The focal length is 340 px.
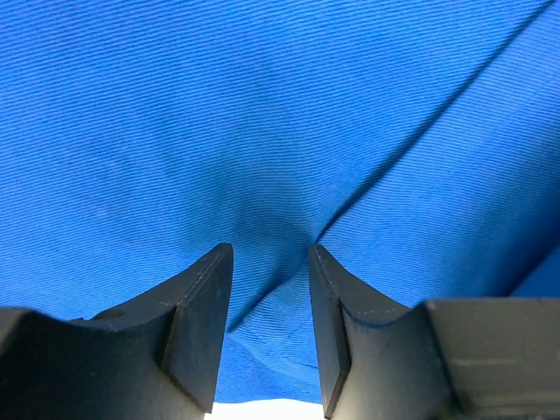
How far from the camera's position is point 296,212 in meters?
0.157

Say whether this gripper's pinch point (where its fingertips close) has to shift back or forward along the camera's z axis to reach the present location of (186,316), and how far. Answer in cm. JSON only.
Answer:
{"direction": "back", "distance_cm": 7.0}

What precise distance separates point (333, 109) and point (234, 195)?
0.056m

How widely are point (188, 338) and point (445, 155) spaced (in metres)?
0.130

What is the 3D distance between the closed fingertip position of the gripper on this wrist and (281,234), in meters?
0.014

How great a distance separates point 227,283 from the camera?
13.9 centimetres

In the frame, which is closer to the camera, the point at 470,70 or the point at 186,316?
the point at 186,316

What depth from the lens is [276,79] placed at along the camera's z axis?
0.132m

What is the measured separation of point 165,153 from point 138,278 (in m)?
0.068

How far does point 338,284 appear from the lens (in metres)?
0.096

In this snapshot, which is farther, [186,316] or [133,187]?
[133,187]

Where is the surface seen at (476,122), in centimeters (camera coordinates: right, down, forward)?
(8.3, -4.0, 14.5)

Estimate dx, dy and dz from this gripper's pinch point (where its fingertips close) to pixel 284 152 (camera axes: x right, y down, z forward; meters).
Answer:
(0.007, -0.043, -0.005)

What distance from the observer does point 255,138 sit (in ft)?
0.466

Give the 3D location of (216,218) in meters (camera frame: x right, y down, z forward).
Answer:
(-0.030, 0.002, 0.157)

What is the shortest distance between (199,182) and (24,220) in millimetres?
81

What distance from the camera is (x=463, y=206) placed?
0.164 m

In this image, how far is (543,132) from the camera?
0.490 ft

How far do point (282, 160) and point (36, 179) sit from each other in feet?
0.342

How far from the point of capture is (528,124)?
0.483 feet

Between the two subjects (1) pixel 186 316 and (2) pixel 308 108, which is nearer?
(1) pixel 186 316

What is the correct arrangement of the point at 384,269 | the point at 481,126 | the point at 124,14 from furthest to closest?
the point at 384,269 → the point at 481,126 → the point at 124,14

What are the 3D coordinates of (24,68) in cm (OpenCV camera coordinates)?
(-9.5, -5.4, 12.5)

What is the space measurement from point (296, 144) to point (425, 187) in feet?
0.211

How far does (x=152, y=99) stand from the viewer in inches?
5.21

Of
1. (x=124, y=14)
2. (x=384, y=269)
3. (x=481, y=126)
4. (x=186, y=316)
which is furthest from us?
(x=384, y=269)

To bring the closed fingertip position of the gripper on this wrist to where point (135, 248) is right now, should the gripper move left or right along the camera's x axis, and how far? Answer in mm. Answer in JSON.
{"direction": "left", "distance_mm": 64}
